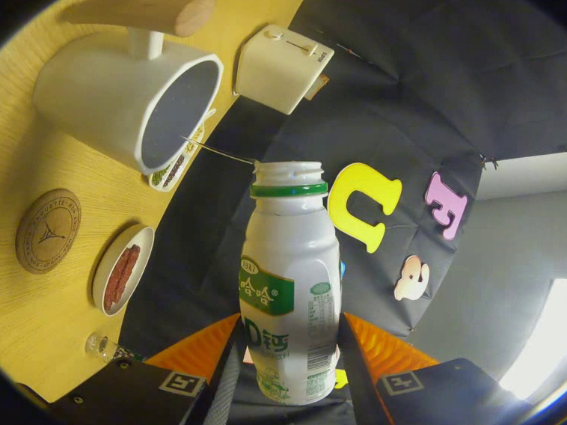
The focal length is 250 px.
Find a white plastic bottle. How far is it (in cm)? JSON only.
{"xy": [289, 277], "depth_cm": 10.1}
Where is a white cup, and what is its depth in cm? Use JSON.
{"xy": [129, 103], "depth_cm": 7.1}
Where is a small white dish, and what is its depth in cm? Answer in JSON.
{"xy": [121, 277], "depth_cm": 37.1}
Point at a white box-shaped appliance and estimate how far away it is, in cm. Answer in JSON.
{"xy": [280, 69], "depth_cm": 40.9}
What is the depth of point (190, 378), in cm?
6.5
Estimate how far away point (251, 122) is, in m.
0.809
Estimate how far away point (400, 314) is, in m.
1.030
